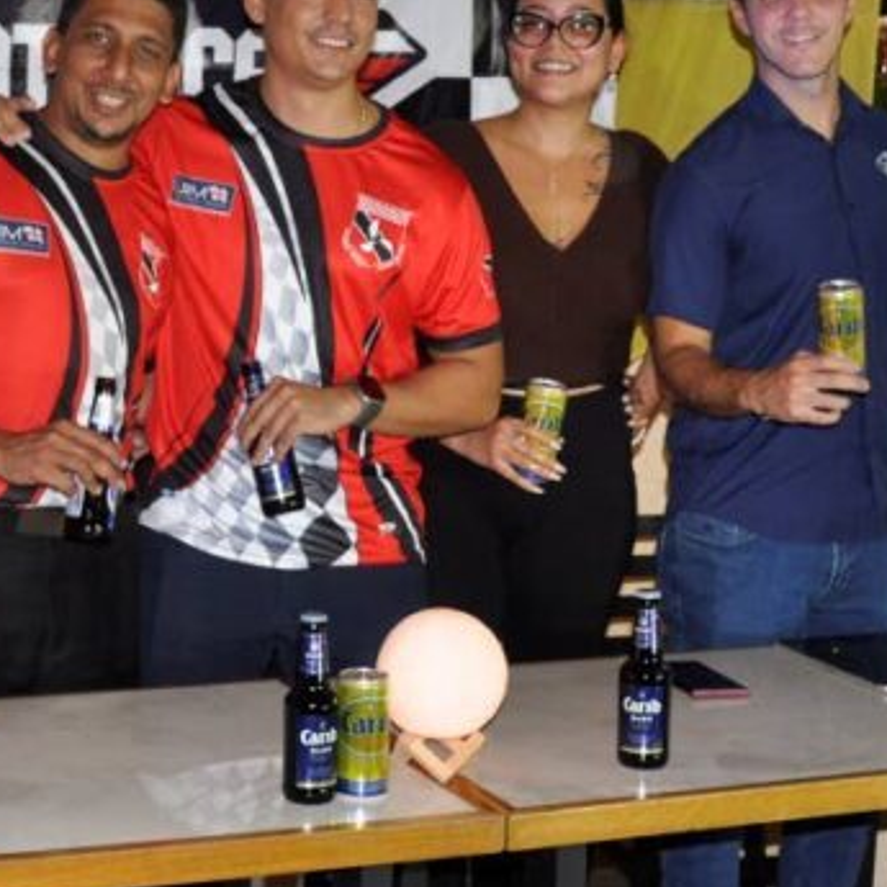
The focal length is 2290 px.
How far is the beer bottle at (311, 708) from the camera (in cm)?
249.0
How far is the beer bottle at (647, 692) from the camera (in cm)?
267.6
